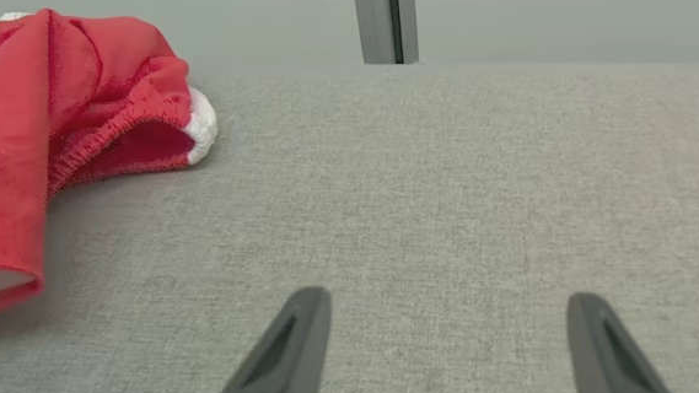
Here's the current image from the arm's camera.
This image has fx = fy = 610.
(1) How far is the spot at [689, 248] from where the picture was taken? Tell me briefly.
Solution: Maybe 201 millimeters.
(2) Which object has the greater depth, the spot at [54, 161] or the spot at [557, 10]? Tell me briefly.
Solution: It's the spot at [557, 10].
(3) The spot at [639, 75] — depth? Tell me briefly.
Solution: 344 millimeters, roughly.
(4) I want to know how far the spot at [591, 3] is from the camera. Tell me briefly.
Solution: Roughly 609 millimeters from the viewpoint.
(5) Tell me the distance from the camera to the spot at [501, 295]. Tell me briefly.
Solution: 194 millimeters, roughly.
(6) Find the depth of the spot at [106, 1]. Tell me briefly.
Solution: I'd say 734 millimeters.
